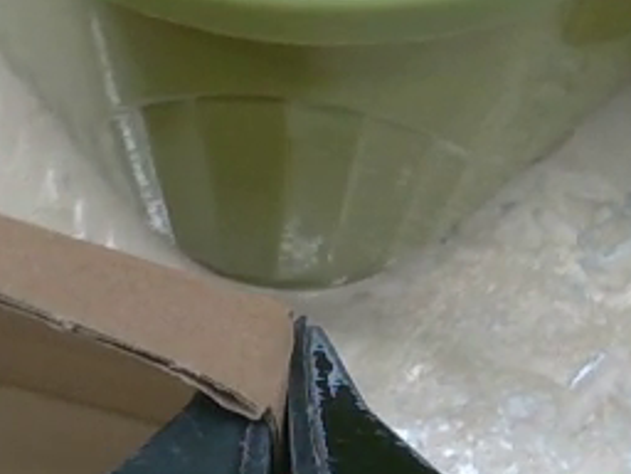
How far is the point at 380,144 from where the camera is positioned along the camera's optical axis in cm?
20.1

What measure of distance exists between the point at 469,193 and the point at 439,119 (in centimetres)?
6.5

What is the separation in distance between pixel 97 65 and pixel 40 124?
5.34 inches

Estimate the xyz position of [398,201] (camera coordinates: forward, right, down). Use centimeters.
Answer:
(23.6, 2.0, -0.9)

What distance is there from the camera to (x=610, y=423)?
288 mm

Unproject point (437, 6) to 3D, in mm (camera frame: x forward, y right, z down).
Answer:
(142, 18, -34)

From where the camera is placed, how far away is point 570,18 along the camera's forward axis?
0.624ft

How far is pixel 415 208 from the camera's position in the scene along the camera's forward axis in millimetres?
244

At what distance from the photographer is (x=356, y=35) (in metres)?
0.145

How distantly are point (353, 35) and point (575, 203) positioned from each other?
19.3 cm

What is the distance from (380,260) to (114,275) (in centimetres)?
15.8

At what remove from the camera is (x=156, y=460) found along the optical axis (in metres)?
0.092

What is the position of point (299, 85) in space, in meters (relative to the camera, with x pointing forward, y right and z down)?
(0.173, -0.003, -0.027)

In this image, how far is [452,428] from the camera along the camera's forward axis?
28.5 cm

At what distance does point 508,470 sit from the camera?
0.280 meters

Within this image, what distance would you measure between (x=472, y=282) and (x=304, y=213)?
3.66 inches

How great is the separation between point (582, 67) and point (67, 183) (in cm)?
16.6

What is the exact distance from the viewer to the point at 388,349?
0.966 feet
